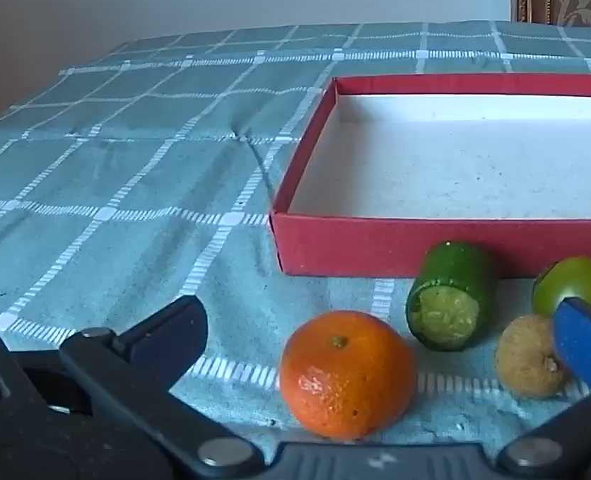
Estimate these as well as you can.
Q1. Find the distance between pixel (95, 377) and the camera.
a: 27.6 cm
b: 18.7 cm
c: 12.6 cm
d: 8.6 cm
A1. d

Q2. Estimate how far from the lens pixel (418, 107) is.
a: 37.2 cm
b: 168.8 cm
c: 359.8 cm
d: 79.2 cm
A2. a

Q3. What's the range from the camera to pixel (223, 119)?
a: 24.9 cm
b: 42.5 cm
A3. b

